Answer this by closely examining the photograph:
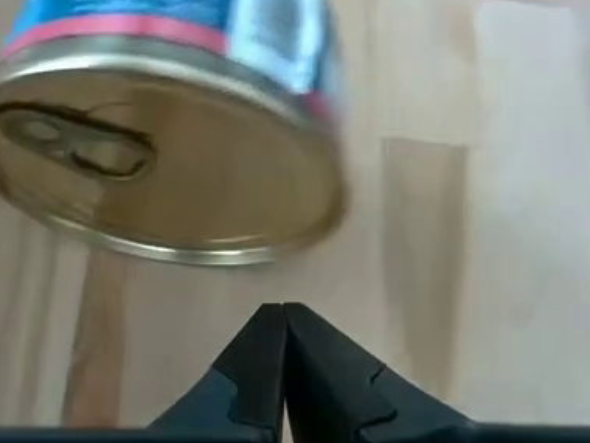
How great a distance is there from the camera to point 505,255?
0.177 m

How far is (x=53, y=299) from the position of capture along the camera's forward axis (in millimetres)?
143

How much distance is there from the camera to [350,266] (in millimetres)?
165

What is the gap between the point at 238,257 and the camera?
0.156 meters

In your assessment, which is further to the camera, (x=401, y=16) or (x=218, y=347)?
(x=401, y=16)

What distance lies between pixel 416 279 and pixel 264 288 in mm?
50

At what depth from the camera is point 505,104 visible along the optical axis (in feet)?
0.653

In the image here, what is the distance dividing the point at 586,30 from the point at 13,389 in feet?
0.817

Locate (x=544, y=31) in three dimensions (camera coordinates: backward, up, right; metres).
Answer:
(-0.215, 0.076, 0.099)

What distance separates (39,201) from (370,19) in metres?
0.140

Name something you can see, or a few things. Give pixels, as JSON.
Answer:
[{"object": "pull ring", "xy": [138, 156]}]

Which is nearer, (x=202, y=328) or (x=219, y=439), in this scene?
(x=219, y=439)

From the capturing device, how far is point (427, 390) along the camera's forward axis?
0.513ft

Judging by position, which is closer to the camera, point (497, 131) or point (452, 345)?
point (452, 345)

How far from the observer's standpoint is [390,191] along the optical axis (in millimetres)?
177

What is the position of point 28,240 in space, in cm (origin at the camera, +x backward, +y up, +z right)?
(-14.7, -0.6, -8.2)

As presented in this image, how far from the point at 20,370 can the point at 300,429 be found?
9.4 cm

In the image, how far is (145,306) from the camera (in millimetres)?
147
